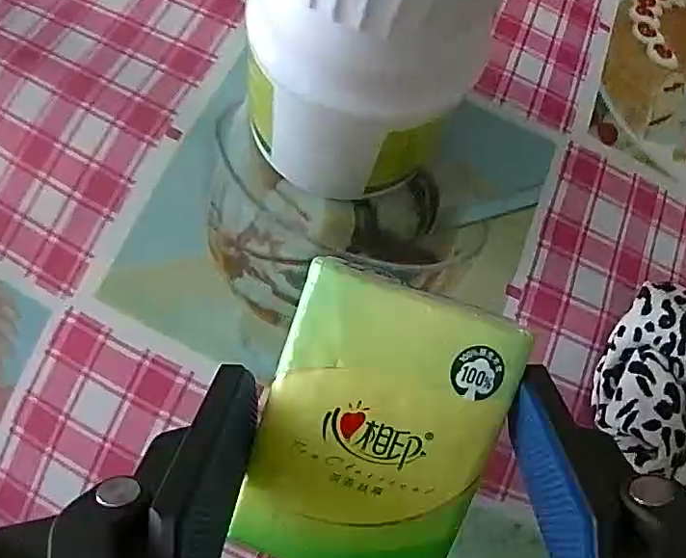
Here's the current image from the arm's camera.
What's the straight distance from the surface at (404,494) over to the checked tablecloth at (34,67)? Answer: 17.6 centimeters
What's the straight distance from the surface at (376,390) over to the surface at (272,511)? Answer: 3.3 centimeters
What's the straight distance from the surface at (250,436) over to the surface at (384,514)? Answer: 3.1 centimeters
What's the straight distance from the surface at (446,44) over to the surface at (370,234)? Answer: 8.1 centimeters
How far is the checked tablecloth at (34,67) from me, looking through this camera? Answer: 17.5 centimeters
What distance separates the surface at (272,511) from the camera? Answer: 11.1 centimeters
